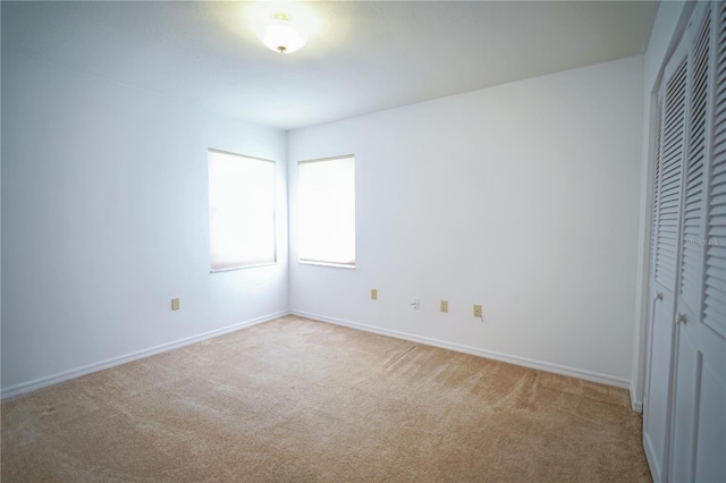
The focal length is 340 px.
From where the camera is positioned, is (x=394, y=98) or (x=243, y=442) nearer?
(x=243, y=442)

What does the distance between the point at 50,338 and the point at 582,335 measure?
4138mm

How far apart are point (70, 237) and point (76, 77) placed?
49.7 inches

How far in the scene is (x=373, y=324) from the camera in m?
3.90

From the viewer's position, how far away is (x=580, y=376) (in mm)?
2713

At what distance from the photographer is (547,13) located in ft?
6.43

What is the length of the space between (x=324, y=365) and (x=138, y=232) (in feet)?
6.79

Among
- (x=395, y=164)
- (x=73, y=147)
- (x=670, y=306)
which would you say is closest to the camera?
(x=670, y=306)

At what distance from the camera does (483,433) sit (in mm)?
2031

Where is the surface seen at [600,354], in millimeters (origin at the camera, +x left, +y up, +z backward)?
(-1829, -869, -2643)

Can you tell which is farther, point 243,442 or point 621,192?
point 621,192

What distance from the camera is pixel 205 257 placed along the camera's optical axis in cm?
369

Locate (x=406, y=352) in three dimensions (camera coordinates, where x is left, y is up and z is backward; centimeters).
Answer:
(-42, -107, -331)

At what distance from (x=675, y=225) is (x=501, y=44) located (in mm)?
1545

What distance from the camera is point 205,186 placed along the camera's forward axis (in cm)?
366

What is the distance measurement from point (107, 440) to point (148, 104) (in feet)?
8.88

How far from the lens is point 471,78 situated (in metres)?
2.85

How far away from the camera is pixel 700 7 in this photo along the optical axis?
1.21m

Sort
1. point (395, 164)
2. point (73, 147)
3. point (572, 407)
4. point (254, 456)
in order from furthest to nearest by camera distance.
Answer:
point (395, 164) → point (73, 147) → point (572, 407) → point (254, 456)

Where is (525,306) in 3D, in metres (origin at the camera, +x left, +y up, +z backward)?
(-1.40, -0.56, -2.95)

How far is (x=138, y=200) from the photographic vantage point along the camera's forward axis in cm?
311

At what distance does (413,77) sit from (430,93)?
0.42m
